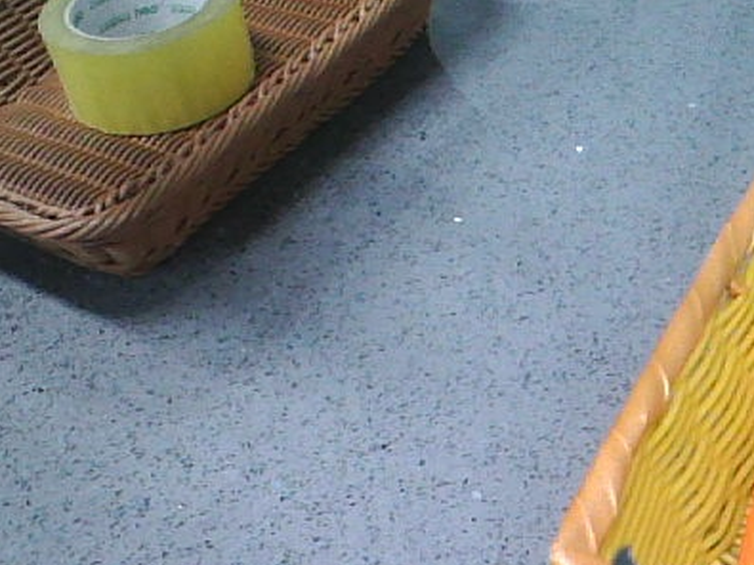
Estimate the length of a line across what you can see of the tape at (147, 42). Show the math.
Actual span ≈ 10.3 cm
Opposite edges: (56, 67), (244, 24)
Span in the image = sqrt((244 - 56)^2 + (67 - 24)^2) = 193 px
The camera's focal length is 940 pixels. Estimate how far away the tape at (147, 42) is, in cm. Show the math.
Distance = focal length * actual span / span in the image = 940 * 10.3 / 193 = 50.2 cm
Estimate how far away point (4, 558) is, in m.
0.365
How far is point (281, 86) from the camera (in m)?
0.446
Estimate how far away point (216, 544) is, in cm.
36.1
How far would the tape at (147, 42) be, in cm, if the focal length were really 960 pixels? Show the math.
Distance = focal length * actual span / span in the image = 960 * 10.3 / 193 = 51.2 cm
